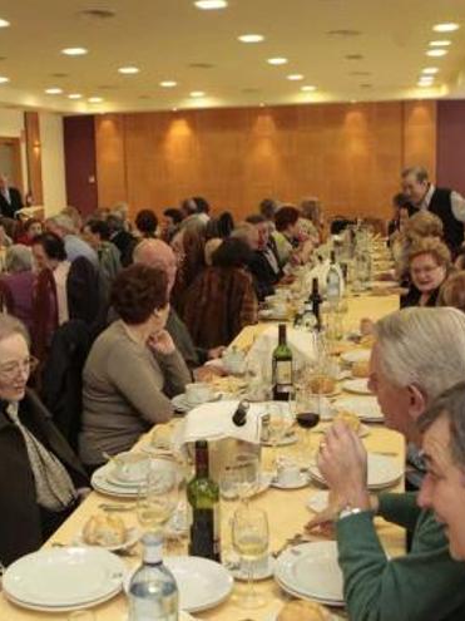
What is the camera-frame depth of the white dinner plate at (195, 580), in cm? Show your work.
Edge pixels: (165, 557), (231, 592)
Physical span parallel to the image plane ~ 16.7 cm
Span in pixels = sqrt((231 - 165)**2 + (592 - 557)**2) = 75 px
Focal length ~ 920 px
Depth = focal length * physical span / span in pixels = 920 * 16.7 / 75 = 204.9 cm
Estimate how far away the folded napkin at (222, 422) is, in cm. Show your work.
Edge pixels: (183, 419), (262, 421)
Physical span parallel to the image plane ~ 22.9 cm
Span in pixels = sqrt((262 - 183)**2 + (421 - 419)**2) = 79 px
Depth = focal length * physical span / span in pixels = 920 * 22.9 / 79 = 266.7 cm
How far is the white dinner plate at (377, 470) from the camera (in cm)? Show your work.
Edge pixels: (308, 466), (403, 475)
Physical span parallel to the image plane ~ 29.2 cm
Span in pixels = sqrt((403 - 308)**2 + (475 - 466)**2) = 95 px
Depth = focal length * physical span / span in pixels = 920 * 29.2 / 95 = 282.8 cm
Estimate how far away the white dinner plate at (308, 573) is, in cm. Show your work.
Edge pixels: (273, 573), (342, 573)
Physical span parallel to the image plane ~ 16.0 cm
Span in pixels = 342 - 273 = 69 px
Depth = focal length * physical span / span in pixels = 920 * 16.0 / 69 = 213.3 cm
